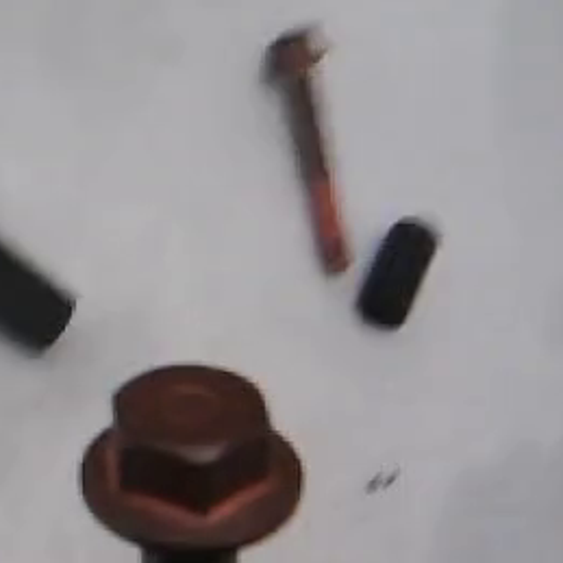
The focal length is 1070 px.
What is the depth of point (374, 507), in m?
0.326
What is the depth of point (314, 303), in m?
0.314
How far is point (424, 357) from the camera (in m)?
0.340
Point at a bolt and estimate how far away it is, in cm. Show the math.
Pixel: (290, 64)
Edges: (292, 32), (320, 254)
Size in the image = sqrt((320 - 292)**2 + (254 - 32)**2) = 224 px
Physical size ~ 6.2 cm
Depth = focal length * physical size / size in the image = 1070 * 6.2 / 224 = 29.6 cm
